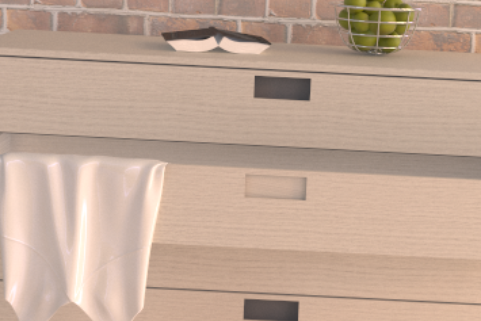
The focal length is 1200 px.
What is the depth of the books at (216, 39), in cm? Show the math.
Opposite edges: (163, 38), (269, 42)
Real size ~ 21.4 cm
Apparent size = sqrt((269 - 163)**2 + (42 - 38)**2) = 106 px
Distance = focal length * real size / apparent size = 1200 * 21.4 / 106 = 242.3 cm
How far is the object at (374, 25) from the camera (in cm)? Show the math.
Opposite edges: (337, 20), (417, 23)
Real size ~ 16.7 cm
Apparent size = sqrt((417 - 337)**2 + (23 - 20)**2) = 80 px
Distance = focal length * real size / apparent size = 1200 * 16.7 / 80 = 250.5 cm
